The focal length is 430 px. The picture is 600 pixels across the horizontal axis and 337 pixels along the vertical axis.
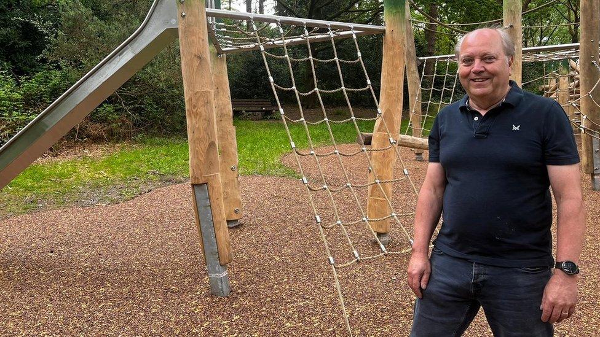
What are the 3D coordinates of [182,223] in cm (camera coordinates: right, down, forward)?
(-130, 61, 479)

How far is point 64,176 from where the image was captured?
24.1 feet

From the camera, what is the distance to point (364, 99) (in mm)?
17812

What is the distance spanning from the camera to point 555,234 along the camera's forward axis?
13.9 ft

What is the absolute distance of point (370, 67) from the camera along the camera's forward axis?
16.8 meters

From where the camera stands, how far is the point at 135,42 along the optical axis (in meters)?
2.95

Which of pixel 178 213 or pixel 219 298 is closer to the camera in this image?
pixel 219 298

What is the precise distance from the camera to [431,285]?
1555 millimetres

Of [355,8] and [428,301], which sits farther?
[355,8]

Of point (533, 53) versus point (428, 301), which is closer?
point (428, 301)

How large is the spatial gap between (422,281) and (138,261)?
9.42ft

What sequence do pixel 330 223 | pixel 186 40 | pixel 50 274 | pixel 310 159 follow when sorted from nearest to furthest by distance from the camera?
pixel 186 40, pixel 50 274, pixel 330 223, pixel 310 159

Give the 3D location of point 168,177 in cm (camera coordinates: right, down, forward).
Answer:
(-223, 16, 735)

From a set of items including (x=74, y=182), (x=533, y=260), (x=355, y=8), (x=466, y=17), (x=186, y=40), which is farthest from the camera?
(x=355, y=8)

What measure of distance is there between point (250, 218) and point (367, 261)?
5.56ft

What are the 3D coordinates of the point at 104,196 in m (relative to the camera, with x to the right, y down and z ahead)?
(-2.83, 0.40, 6.26)

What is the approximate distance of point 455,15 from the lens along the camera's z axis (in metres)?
14.2

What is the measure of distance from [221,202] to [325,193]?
3.24 metres

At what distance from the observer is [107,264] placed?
3.68 m

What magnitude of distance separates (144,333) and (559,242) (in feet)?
7.48

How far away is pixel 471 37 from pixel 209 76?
5.66 feet

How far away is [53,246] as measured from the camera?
418 cm

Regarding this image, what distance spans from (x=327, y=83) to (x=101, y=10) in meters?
8.98
